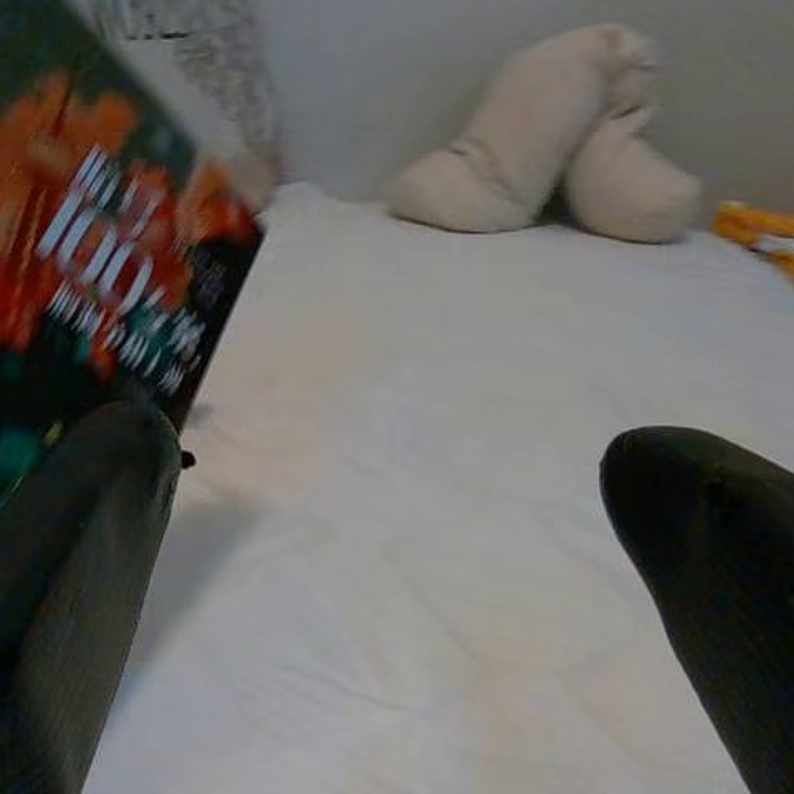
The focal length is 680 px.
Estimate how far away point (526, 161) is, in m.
0.999
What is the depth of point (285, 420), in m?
0.502
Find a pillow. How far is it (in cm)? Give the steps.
Location: (627, 205)
Edge pixels: (592, 134), (666, 240)
Span in pixels = √((666 - 592)² + (240 - 134)²) = 129 px
Real span ≈ 19.0 cm
Distance = focal length · real span / span in pixels = 680 · 19.0 / 129 = 100.2 cm
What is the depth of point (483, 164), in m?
1.011
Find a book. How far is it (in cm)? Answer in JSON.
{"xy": [35, 252], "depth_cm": 22.7}
